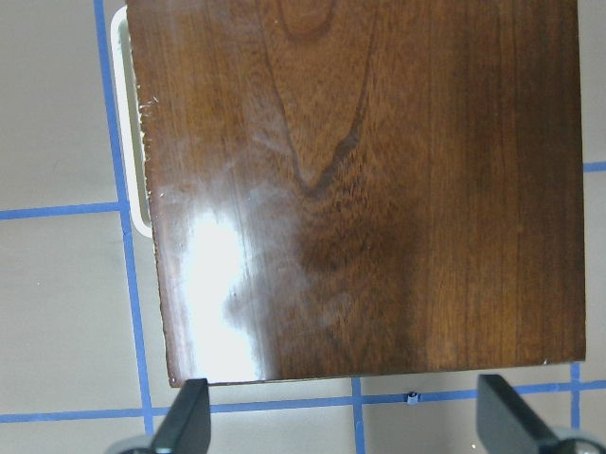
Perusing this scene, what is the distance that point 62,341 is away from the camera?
0.500 metres

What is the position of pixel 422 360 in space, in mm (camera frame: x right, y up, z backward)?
(72, -81, -269)

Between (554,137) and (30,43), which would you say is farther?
(30,43)

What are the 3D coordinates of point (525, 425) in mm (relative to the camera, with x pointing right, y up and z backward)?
(57, -51, -113)

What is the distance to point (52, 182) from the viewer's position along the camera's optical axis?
48.4 cm

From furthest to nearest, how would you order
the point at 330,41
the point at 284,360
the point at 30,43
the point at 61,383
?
the point at 61,383 → the point at 30,43 → the point at 284,360 → the point at 330,41

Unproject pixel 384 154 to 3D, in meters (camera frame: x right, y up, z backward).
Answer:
(0.046, 0.043, -0.255)

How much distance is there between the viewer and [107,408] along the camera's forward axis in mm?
505

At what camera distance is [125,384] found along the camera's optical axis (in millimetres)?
501

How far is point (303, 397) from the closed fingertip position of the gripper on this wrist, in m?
0.358

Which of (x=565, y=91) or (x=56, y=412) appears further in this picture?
(x=56, y=412)

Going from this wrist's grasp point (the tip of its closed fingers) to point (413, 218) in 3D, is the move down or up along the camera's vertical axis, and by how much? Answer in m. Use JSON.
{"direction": "up", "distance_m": 0.064}

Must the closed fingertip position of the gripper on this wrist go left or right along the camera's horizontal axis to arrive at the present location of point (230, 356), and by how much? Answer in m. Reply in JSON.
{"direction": "left", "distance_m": 0.059}

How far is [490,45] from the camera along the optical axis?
24.7 cm

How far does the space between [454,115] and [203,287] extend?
0.179m

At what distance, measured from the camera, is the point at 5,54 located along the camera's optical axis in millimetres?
473

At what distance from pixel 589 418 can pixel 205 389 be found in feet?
1.710

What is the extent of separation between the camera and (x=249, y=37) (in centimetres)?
25.0

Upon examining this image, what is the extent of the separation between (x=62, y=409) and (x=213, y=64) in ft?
1.505

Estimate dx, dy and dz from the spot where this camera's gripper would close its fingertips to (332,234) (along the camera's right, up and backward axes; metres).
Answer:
(0.004, 0.054, -0.100)

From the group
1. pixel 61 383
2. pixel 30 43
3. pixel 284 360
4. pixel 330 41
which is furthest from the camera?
pixel 61 383

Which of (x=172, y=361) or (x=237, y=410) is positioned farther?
(x=237, y=410)

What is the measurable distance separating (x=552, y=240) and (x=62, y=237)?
47.6 cm

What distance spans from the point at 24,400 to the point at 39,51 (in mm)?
396

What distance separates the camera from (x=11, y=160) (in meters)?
0.484

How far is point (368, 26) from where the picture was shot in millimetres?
248

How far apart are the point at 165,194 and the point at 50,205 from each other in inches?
11.84
